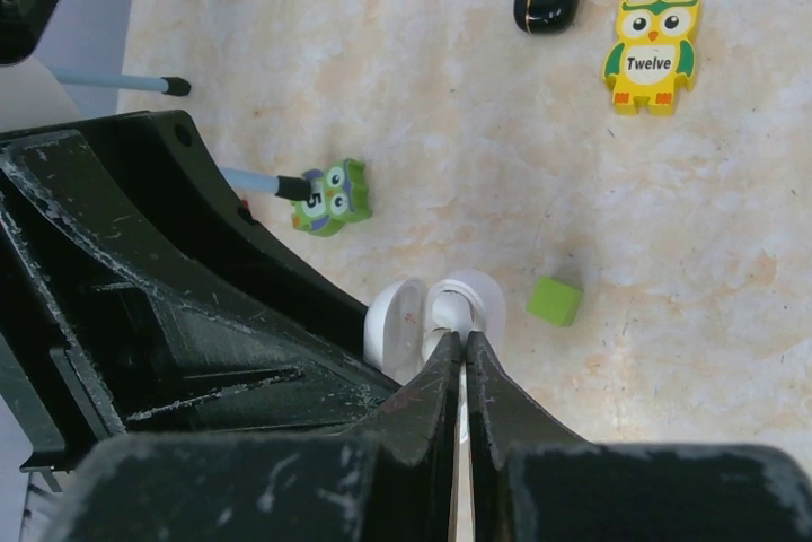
is the gripper right of the green owl
=> yep
How far must I push the gripper forward so the fingertips line up with the green owl in m? Number only.
=> 0.215
